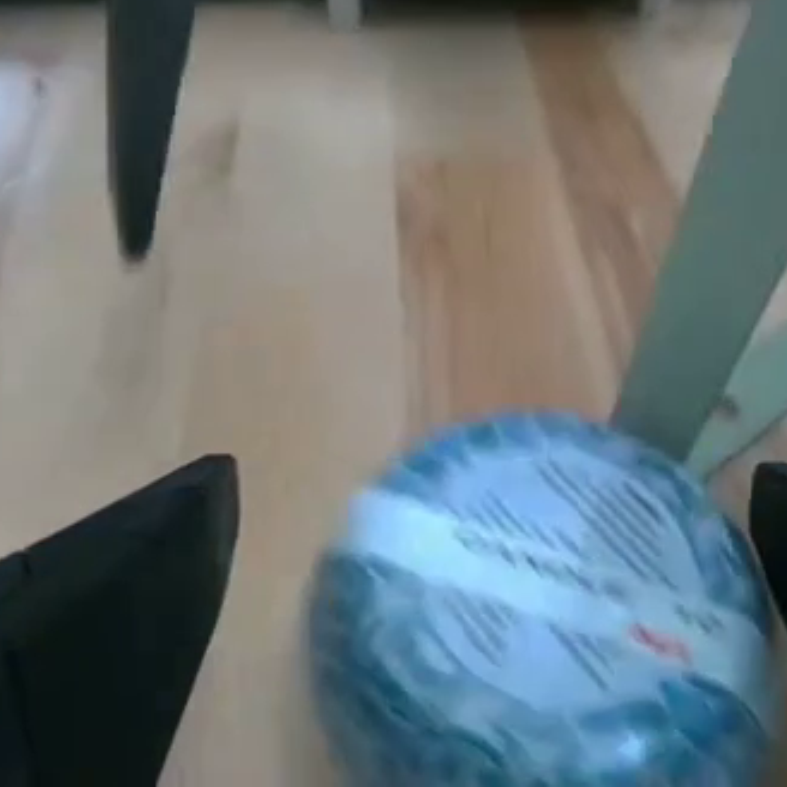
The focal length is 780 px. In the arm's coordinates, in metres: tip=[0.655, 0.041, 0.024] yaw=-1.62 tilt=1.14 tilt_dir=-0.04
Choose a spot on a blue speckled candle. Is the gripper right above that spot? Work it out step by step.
Blue speckled candle: at (543, 601)
Spot straight below the gripper: (502, 490)
Offset right in the image ≈ 0.002 m
Offset up in the image ≈ -0.022 m
Image right, in the arm's axes = (cos(yaw), sin(yaw)) = (cos(-1.62), sin(-1.62)) = (-0.049, -0.999)
Image up, in the arm's axes = (-sin(yaw), cos(yaw)) = (0.999, -0.049)
Move = offset right × image right + offset up × image up = 0.002 × (-0.049, -0.999) + (-0.022) × (0.999, -0.049) = (-0.022, -0.001) m
New position = tip + move = (0.655, 0.041) + (-0.022, -0.001) = (0.633, 0.040) m
Distance to move = √((-0.022)² + (-0.001)²) = 0.022 m
Lined up (within 0.02 m)? 0.022 ≥ 0.02, so no
